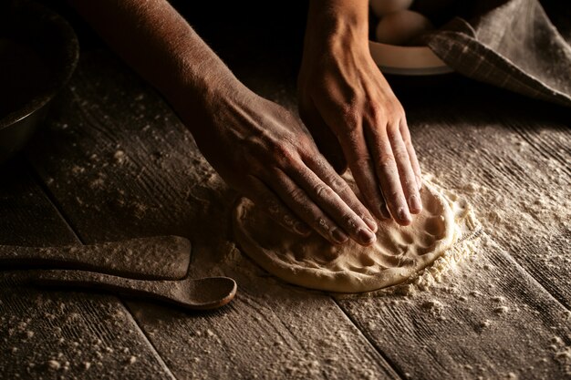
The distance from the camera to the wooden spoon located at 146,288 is 110.9 centimeters.
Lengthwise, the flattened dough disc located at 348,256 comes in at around 20.7 centimeters.
